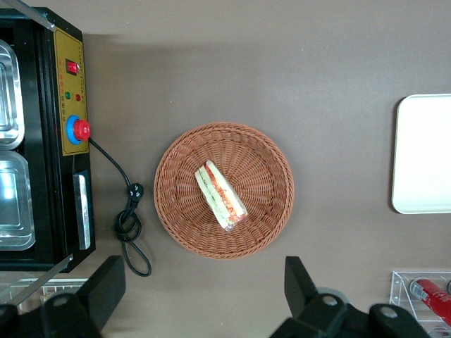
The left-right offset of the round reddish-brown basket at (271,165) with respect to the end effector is 11.0 centimeters right.
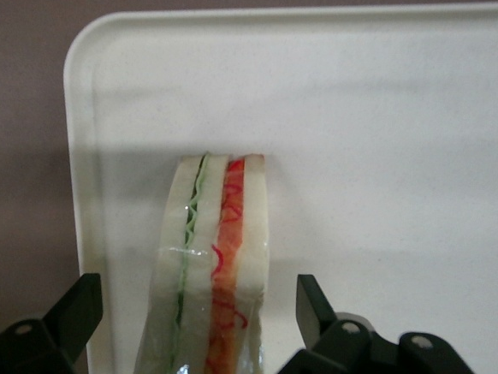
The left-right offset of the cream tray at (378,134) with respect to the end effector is 9.6 centimeters right.
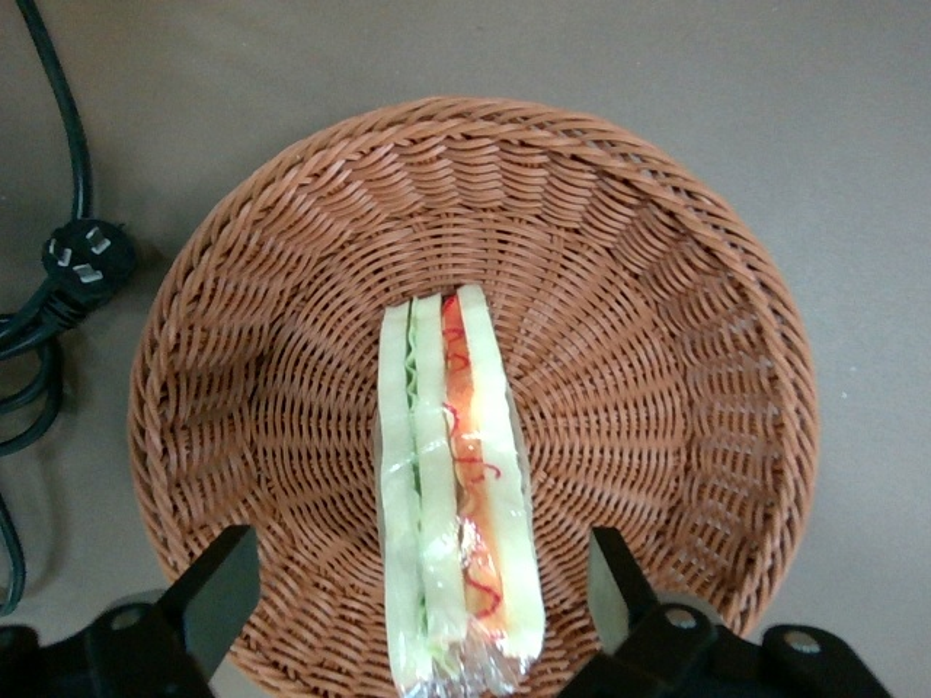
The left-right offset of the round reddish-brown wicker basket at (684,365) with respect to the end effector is 11.6 centimeters right.
